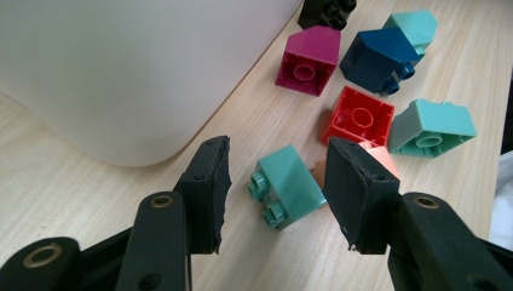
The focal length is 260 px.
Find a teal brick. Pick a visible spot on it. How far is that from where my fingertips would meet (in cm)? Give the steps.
Where the fingertips would meet: pixel (278, 163), depth ≈ 11.4 cm
Teal brick: pixel (288, 184), depth ≈ 11.6 cm
Forward = object depth − fingertip depth = 11.6 − 11.4 = 0.2 cm
Right of the fingertips ≈ 0.5 cm
Down from the fingertips ≈ 1.0 cm
Distance = √(forward² + right² + down²) = √(0.2² + 0.5² + 1.0²) = 1.1 cm
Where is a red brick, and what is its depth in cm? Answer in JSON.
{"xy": [358, 117], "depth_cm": 15.4}
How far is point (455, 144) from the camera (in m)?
0.151
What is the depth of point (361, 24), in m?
0.216
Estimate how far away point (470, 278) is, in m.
0.047
